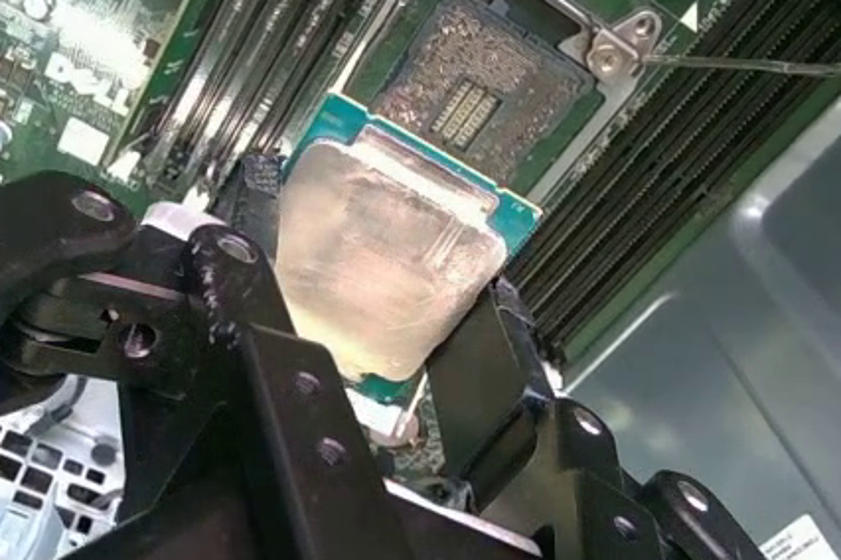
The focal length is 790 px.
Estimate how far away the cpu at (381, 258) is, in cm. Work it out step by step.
Actual size ≈ 4.1 cm
Edges: (279, 196), (466, 310)
Size in pixels = sqrt((466 - 279)^2 + (310 - 196)^2) = 219 px
Distance = focal length * actual size / size in pixels = 790 * 4.1 / 219 = 14.8 cm
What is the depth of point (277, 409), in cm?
8.0
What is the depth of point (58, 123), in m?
0.239
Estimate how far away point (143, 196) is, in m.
0.254
